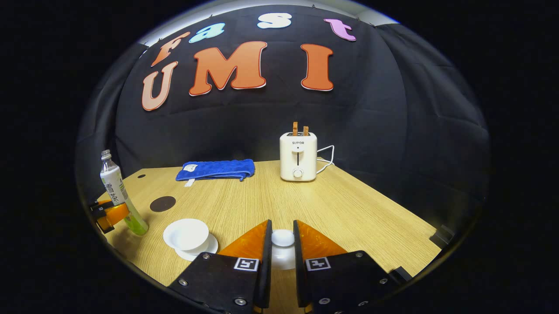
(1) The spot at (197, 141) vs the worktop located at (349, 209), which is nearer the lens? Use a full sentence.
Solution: Checking the spot at (197, 141) against the worktop located at (349, 209), the one with less depth is the worktop located at (349, 209).
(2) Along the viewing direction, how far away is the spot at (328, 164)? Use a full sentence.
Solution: Seen from the camera, the spot at (328, 164) lies at a depth of 64.2 cm.
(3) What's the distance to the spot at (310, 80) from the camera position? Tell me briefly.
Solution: The depth of the spot at (310, 80) is 56.4 cm.
